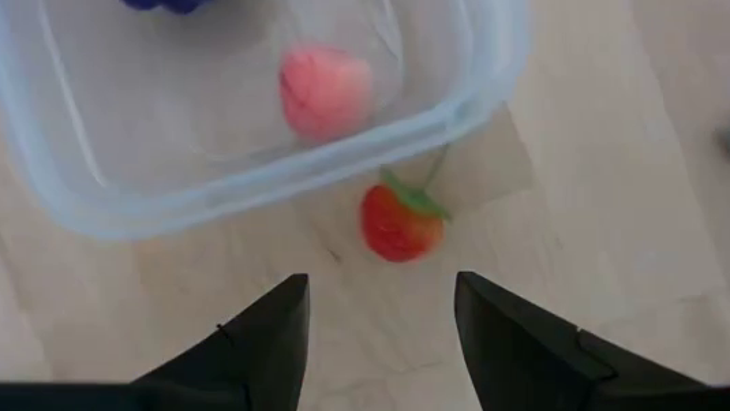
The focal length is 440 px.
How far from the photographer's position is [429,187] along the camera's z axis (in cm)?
14.7

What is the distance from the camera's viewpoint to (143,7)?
0.414 feet

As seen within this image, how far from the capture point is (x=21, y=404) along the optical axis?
0.033 metres

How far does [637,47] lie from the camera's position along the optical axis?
14.4 centimetres

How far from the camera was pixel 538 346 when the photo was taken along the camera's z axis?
0.228 feet

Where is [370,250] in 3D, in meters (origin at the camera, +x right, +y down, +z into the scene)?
(0.002, 0.015, 0.149)

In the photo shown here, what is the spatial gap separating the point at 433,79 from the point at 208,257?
9.7 centimetres

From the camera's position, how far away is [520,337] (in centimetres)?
7.5

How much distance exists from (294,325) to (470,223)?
8.2 cm

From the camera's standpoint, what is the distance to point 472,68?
0.145m

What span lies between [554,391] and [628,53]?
12.1 centimetres

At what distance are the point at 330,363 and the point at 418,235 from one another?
55 millimetres

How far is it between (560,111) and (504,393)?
9.8 cm

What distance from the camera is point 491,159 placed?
14.6 centimetres

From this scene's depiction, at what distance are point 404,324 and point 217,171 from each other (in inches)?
3.24

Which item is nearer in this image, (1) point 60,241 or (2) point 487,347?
(2) point 487,347

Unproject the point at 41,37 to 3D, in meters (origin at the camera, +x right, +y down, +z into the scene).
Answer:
(-0.116, -0.060, 0.151)

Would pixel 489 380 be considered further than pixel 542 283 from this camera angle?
No

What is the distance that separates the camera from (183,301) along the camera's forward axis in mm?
152

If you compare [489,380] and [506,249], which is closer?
[489,380]

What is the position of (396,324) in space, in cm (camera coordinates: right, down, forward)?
(1.0, 4.0, 14.9)
